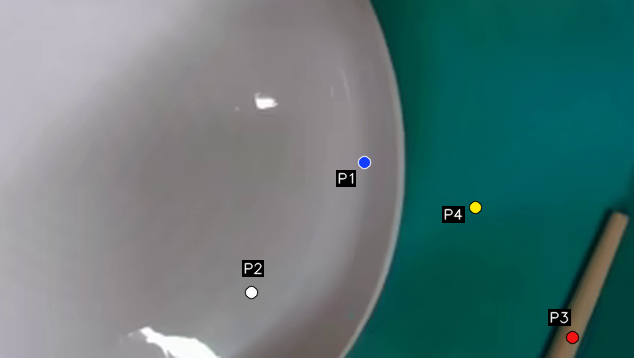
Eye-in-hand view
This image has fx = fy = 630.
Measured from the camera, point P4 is seven inches away.
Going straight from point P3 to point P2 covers three inches.
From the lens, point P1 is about seven inches away.
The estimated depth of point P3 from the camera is seven inches.
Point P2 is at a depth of seven inches.
